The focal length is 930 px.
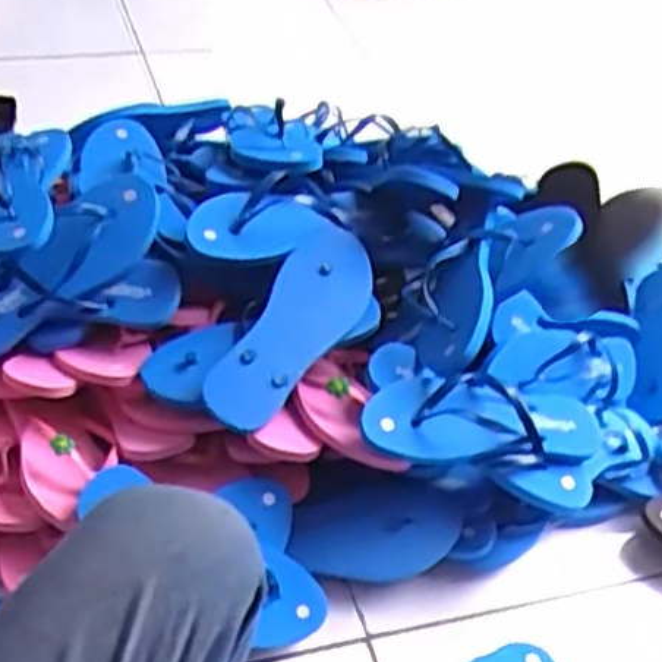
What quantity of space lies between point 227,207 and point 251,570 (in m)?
0.534

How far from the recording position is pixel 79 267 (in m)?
0.891

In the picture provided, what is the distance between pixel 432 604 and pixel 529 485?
6.16 inches

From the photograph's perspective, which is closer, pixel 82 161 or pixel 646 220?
pixel 82 161

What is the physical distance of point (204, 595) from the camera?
44.7 centimetres

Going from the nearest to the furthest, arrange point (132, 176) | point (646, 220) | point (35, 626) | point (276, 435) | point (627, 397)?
point (35, 626) → point (276, 435) → point (132, 176) → point (627, 397) → point (646, 220)

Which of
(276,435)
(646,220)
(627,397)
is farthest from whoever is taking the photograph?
(646,220)

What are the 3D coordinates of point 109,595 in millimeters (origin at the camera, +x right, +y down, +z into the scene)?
(-105, 124, 425)

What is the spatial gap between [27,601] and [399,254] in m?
0.669

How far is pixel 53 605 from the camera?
422 millimetres

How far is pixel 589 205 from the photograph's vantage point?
1134 mm

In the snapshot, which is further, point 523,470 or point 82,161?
point 82,161

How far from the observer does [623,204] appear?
1171mm

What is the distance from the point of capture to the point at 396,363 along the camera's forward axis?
0.911m

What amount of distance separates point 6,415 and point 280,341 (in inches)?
10.86

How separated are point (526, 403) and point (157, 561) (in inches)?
21.02

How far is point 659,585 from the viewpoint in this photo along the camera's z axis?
0.927m

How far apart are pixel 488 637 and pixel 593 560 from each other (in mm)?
201

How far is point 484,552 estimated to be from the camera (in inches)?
35.17

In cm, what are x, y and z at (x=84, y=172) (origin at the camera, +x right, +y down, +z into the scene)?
(-25.5, -16.2, 98.1)

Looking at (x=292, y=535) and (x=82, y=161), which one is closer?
(x=292, y=535)

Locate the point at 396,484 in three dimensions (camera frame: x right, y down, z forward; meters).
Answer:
(0.064, 0.151, 0.907)

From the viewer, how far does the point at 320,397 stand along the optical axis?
88.9 cm
